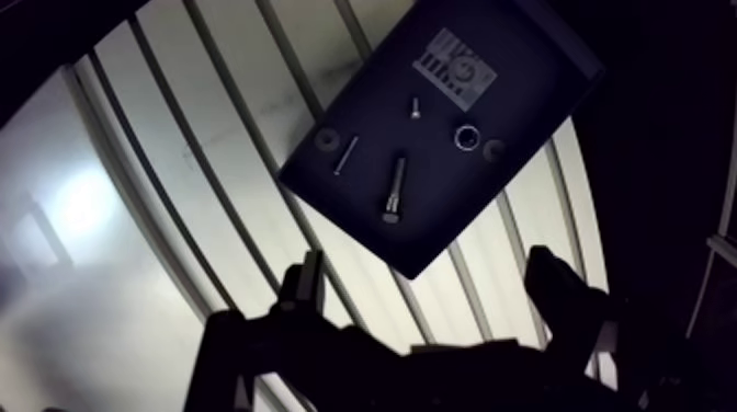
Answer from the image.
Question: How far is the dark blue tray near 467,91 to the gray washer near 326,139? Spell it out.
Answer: One hundred six millimetres.

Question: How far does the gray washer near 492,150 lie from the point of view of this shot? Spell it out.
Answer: Two hundred ninety-one millimetres.

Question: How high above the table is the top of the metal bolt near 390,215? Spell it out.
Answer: Twenty-four millimetres.

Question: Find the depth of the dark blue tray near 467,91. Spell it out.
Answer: Two hundred seventy-seven millimetres.

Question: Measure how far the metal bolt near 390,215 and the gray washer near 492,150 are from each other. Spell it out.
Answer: Eighty-eight millimetres.

